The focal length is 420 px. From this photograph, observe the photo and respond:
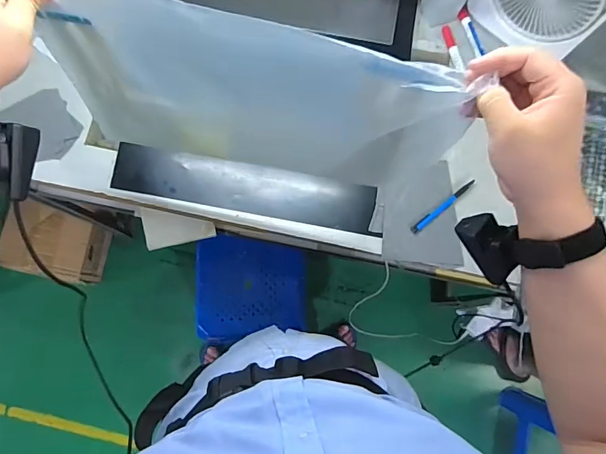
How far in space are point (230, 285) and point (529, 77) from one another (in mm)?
857

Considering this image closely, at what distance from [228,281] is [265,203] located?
407 millimetres

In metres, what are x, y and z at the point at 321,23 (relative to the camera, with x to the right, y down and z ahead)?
(0.031, -0.377, 0.822)

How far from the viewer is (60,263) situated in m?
1.33

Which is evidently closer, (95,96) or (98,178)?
(95,96)

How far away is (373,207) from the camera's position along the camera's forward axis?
0.75 meters

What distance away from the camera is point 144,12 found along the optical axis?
382 millimetres

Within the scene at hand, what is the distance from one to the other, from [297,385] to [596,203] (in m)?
0.70

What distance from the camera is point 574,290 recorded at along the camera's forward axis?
0.37 meters

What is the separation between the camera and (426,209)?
0.75m

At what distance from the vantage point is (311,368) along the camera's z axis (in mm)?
436

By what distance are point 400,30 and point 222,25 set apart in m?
0.56

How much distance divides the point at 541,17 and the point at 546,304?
571 millimetres

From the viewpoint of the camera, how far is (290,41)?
0.37m

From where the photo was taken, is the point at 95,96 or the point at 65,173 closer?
the point at 95,96

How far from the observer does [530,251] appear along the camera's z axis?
14.71 inches

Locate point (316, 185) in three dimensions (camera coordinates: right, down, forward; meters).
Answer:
(0.021, -0.072, 0.759)

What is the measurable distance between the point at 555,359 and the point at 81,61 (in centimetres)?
56.6

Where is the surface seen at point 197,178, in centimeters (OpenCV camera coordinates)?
(-18.7, -8.3, 73.6)

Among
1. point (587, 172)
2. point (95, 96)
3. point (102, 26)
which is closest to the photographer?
point (102, 26)

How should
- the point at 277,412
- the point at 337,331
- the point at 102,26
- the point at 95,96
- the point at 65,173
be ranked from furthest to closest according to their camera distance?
the point at 337,331 > the point at 65,173 > the point at 95,96 > the point at 102,26 > the point at 277,412

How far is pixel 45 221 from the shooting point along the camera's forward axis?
137.9 cm

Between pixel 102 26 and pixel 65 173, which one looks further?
pixel 65 173
